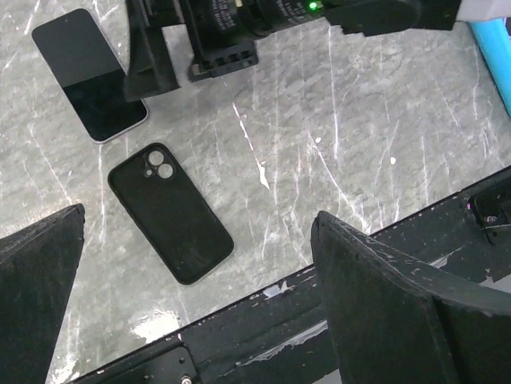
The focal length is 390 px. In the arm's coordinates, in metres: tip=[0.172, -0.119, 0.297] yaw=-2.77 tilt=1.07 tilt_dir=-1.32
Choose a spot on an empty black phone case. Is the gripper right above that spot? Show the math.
Empty black phone case: pixel (170, 212)
Where the gripper would land: (151, 230)
Gap right in the picture: about 0.021 m
Gap up in the picture: about 0.021 m
Picture right, in the arm's axes = (cos(yaw), sin(yaw)) = (cos(-2.77), sin(-2.77)) = (-0.932, -0.363)
Picture up, in the arm's axes = (-sin(yaw), cos(yaw)) = (0.363, -0.932)
Move = gap right * picture right + gap up * picture up = 0.021 * (-0.932, -0.363) + 0.021 * (0.363, -0.932) = (-0.012, -0.027) m
New position = tip + move = (0.172, -0.119) + (-0.012, -0.027) = (0.160, -0.146) m
Distance to move = sqrt((-0.012)^2 + (-0.027)^2) = 0.030 m
Lined up (within 0.02 m)? 0.030 >= 0.02, so no
